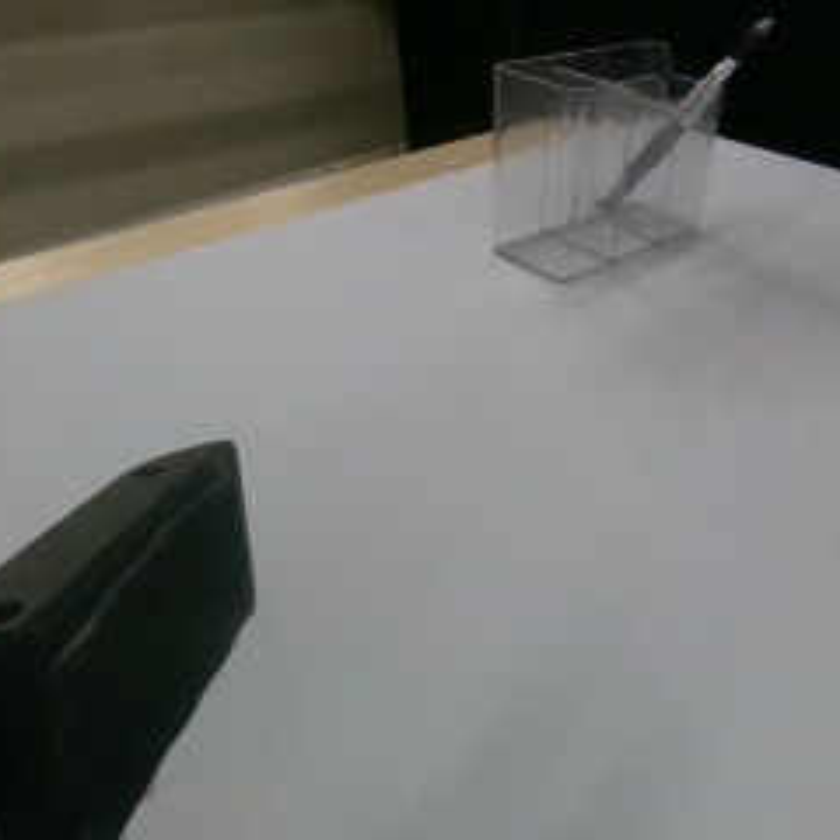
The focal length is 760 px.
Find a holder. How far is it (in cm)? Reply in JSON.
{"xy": [607, 166], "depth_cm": 38.5}
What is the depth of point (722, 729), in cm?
20.4
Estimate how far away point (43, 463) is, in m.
0.275
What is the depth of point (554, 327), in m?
0.372
